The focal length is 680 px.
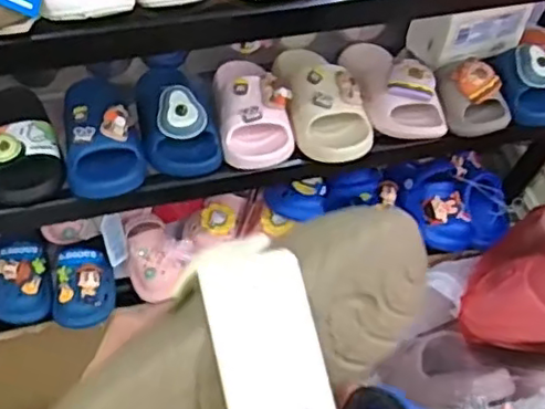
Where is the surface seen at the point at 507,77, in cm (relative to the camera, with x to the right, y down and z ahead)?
(31.0, -16.9, 94.8)

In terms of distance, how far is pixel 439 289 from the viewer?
104.0cm

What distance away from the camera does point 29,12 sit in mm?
561

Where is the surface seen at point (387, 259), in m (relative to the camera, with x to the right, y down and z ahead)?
(0.053, 0.026, 0.332)

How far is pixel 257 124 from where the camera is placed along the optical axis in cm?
84.3

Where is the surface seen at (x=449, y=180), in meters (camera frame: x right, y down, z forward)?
(0.274, -0.037, 1.110)

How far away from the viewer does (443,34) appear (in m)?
0.949

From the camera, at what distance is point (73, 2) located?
577mm

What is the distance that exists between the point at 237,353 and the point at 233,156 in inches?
22.38

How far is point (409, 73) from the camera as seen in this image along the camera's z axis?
2.913 ft

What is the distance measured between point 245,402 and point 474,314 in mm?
823

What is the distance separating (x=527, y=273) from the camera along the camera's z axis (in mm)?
993

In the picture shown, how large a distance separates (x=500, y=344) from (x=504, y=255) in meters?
0.130

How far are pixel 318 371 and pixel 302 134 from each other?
58.7cm

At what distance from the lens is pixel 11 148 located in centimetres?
77.3

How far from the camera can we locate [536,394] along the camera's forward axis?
93.2 cm
